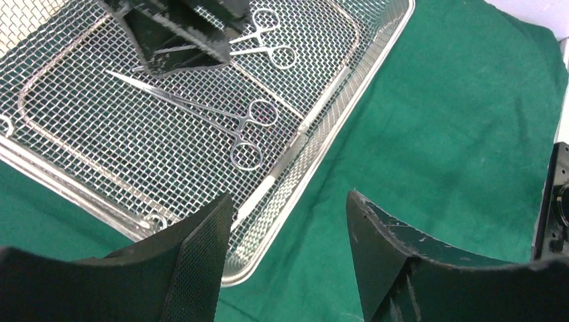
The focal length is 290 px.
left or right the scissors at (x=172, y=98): left
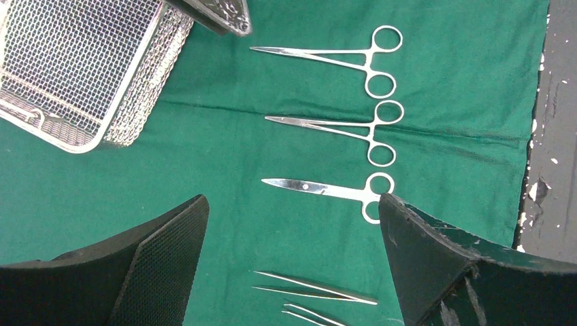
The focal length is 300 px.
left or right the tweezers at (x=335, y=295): right
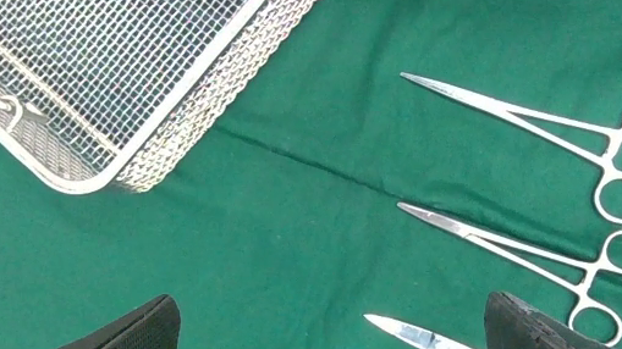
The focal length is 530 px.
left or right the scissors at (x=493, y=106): right
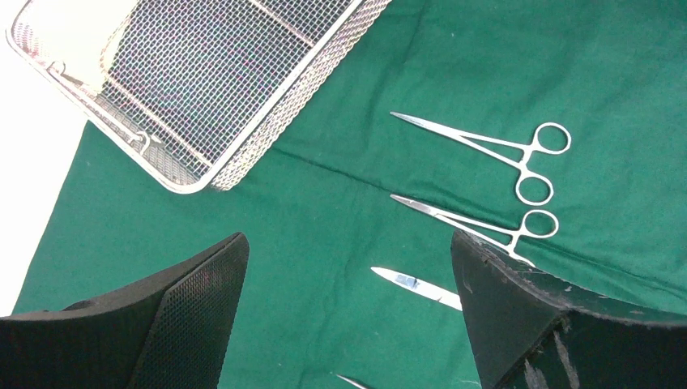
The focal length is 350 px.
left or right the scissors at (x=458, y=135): right
